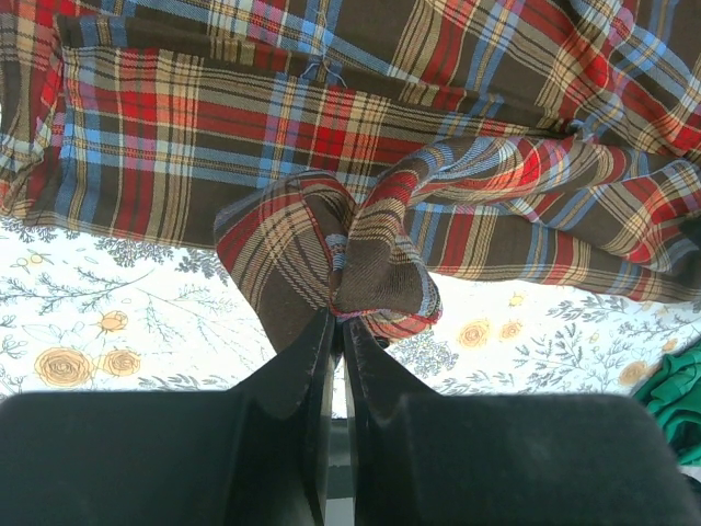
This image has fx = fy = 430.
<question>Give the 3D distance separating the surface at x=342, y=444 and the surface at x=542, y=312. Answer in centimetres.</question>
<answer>24.6</answer>
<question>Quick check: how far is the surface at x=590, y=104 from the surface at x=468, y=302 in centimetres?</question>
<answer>19.1</answer>
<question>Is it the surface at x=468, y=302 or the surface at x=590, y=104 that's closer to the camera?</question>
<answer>surface at x=590, y=104</answer>
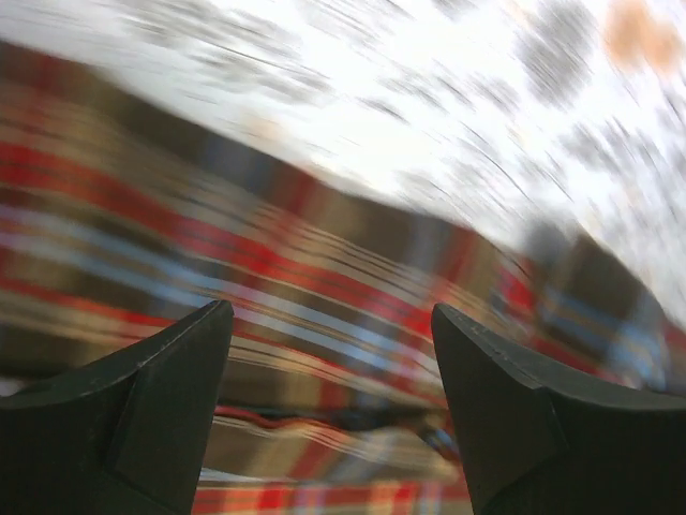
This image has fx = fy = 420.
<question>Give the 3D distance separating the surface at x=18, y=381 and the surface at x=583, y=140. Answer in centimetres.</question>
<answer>37.1</answer>
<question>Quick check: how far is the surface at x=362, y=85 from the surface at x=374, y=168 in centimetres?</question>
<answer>4.6</answer>
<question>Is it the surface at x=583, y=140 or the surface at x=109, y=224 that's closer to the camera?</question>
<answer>surface at x=109, y=224</answer>
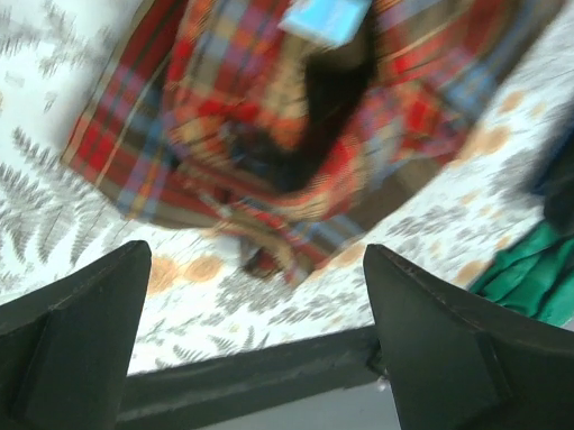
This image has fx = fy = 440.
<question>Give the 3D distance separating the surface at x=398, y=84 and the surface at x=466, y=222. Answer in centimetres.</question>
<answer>32.2</answer>
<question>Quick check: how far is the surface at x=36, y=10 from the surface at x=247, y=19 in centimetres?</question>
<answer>10.3</answer>
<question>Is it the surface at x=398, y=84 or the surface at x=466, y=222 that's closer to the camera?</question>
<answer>surface at x=398, y=84</answer>
